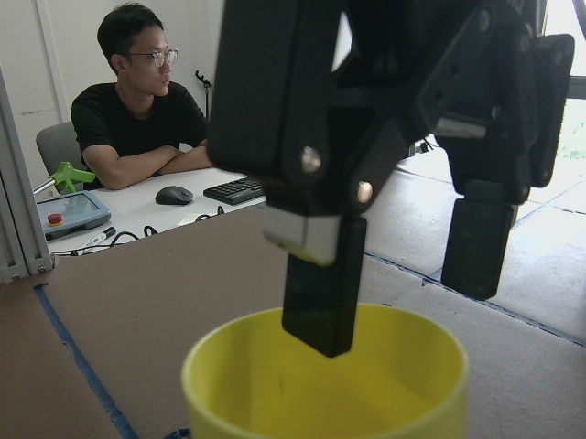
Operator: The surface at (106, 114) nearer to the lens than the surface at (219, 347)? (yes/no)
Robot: no
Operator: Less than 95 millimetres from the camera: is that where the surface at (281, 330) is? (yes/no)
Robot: no
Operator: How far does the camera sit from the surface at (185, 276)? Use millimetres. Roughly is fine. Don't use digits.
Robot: five hundred ninety millimetres
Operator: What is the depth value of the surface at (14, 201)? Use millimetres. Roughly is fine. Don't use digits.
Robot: five hundred forty-nine millimetres
